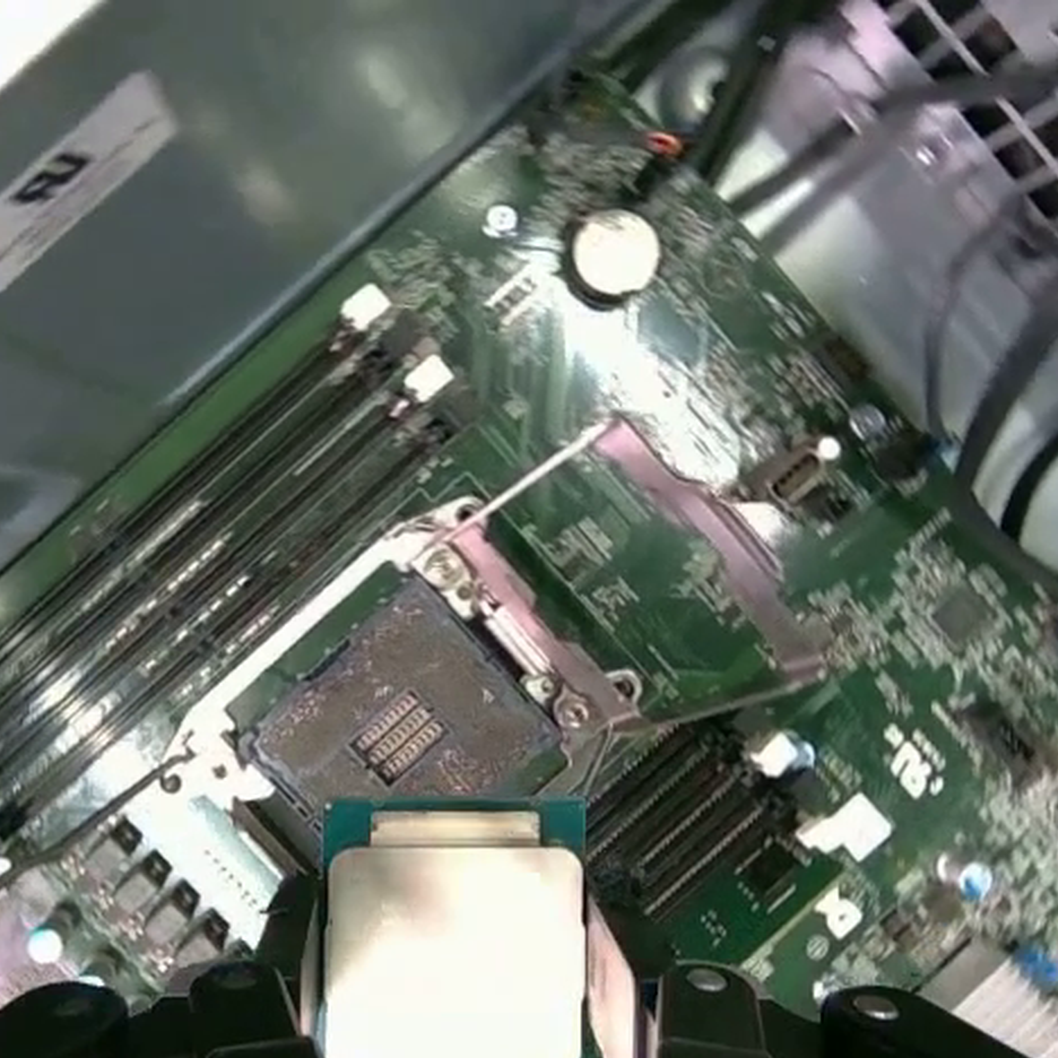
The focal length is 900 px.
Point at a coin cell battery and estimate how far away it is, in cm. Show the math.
Position in the image: (613, 249)
Endpoints: (566, 283), (649, 225)
Span in the image = sqrt((649 - 566)**2 + (283 - 225)**2) = 101 px
True span ~ 2.3 cm
Depth = focal length * true span / span in the image = 900 * 2.3 / 101 = 20.5 cm
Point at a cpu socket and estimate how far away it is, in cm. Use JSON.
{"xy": [394, 722], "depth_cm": 21.3}
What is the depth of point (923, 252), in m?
0.230
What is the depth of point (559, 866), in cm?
14.8
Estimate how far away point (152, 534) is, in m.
0.208
